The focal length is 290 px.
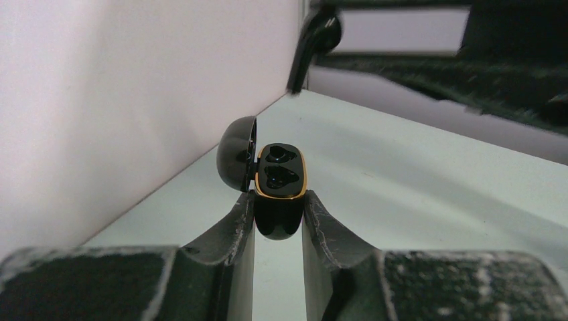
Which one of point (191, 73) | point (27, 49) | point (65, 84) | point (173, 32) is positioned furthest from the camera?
point (191, 73)

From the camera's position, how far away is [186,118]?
556 millimetres

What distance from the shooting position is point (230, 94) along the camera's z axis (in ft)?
2.086

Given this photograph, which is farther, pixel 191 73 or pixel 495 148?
pixel 495 148

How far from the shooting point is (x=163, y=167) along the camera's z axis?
0.546 m

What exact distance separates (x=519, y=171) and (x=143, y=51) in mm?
725

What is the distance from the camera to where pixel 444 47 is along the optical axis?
64.0cm

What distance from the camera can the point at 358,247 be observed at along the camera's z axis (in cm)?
8.2

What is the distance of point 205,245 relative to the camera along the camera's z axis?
3.08 inches

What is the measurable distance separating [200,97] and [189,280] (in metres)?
0.574

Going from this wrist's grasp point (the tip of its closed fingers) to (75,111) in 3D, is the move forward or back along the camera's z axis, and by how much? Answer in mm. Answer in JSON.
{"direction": "forward", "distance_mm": 238}

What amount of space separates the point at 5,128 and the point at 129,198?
0.210 meters

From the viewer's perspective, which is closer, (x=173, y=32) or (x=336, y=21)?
(x=336, y=21)

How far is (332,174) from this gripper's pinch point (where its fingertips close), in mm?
429

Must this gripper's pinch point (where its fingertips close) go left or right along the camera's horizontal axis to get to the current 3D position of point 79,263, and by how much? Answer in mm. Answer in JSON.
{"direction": "left", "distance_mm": 24}

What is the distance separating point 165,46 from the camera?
1.534 ft

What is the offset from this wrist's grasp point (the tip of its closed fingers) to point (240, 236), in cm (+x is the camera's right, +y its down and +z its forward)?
(-1.2, 0.3, -6.4)

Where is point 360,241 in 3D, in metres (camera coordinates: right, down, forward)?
(0.023, 0.025, 0.088)

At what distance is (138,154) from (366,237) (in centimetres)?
40.5

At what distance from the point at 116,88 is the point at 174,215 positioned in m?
0.221

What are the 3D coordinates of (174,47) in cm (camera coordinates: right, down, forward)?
(-18.7, -19.1, 48.1)

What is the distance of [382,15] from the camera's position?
2.229 feet

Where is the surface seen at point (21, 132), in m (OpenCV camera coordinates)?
(-0.320, -0.034, 0.346)

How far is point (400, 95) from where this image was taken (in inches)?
29.59

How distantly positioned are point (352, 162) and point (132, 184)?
1.367 ft

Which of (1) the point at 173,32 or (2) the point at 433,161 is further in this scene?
(2) the point at 433,161

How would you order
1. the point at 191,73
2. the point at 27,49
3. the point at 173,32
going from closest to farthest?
the point at 27,49, the point at 173,32, the point at 191,73
